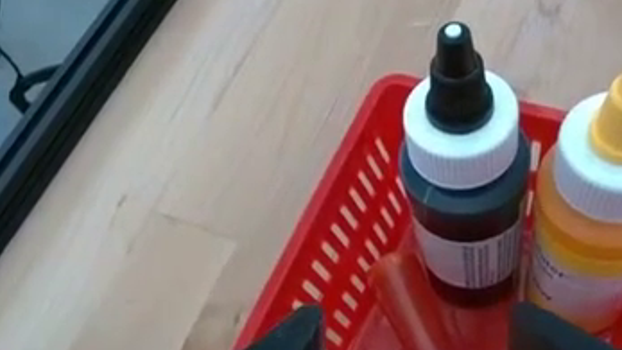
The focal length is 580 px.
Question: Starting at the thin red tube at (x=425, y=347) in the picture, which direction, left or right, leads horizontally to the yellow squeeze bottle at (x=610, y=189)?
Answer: Right.

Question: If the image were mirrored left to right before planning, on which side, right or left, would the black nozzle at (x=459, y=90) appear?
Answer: Left.

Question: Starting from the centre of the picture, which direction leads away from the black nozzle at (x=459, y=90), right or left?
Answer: Left.

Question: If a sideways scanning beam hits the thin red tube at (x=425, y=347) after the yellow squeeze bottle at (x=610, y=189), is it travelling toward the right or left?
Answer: Left.

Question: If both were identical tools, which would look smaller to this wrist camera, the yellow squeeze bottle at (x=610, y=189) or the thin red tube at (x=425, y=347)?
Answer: The thin red tube.

